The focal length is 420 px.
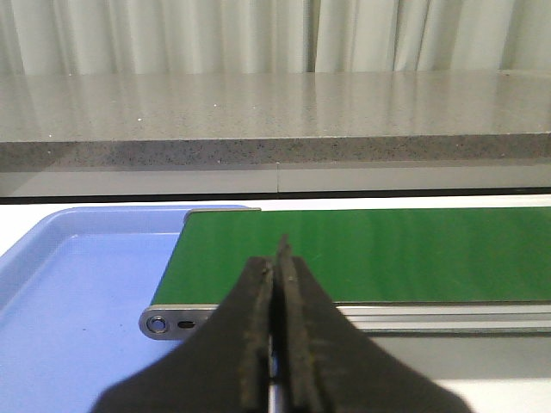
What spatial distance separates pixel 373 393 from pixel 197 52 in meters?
1.046

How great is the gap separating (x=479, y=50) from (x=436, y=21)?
131 mm

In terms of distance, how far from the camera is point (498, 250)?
14.23 inches

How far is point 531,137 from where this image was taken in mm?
591

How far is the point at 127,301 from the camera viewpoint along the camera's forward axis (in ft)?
1.320

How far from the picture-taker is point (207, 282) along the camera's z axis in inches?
12.92

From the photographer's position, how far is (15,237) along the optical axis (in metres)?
0.517

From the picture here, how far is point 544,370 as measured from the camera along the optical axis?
32.7 cm

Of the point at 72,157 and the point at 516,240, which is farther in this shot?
the point at 72,157

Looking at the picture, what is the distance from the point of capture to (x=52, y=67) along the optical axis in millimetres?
1030

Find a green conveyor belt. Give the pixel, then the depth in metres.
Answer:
[388,254], 0.360 metres

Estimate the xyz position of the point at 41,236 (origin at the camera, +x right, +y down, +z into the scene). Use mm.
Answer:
(-259, 54, 470)

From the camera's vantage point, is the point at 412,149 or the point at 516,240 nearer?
the point at 516,240

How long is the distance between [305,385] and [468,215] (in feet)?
1.311

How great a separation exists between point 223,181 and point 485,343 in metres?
0.389

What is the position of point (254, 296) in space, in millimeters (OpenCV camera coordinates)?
(-5, 24, 93)

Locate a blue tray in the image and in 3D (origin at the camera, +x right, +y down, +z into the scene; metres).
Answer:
(77, 283), at (-0.201, 0.097, 0.430)

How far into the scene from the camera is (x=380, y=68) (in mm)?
1047

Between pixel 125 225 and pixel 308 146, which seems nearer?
pixel 125 225
